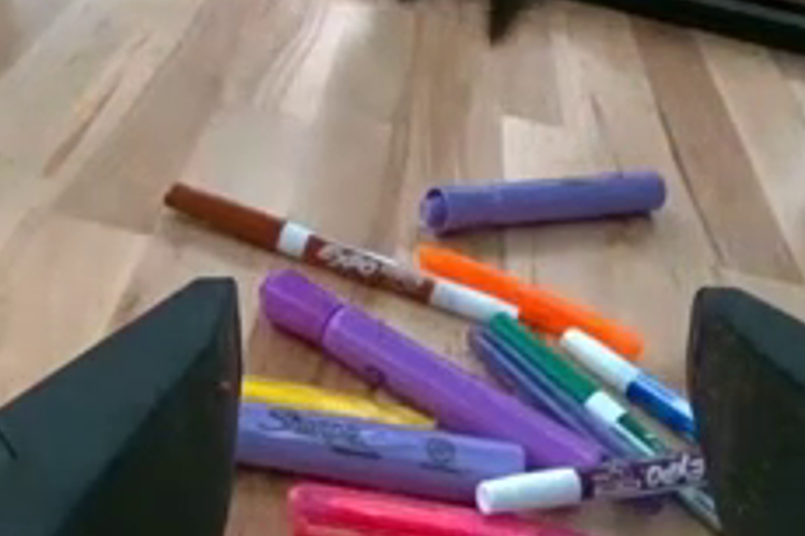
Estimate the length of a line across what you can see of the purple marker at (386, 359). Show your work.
Real span ≈ 11.4 cm
Edges: (260, 288), (571, 464)
Apparent span = √((571 - 260)² + (464 - 288)²) = 357 px
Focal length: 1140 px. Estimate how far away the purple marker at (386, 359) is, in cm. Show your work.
Depth = focal length · real span / apparent span = 1140 · 11.4 / 357 = 36.4 cm
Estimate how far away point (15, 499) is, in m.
0.063
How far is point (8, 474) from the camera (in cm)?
6.6
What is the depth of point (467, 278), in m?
0.418
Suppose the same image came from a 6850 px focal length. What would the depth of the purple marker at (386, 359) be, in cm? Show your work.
Depth = focal length · real span / apparent span = 6850 · 11.4 / 357 = 218.7 cm
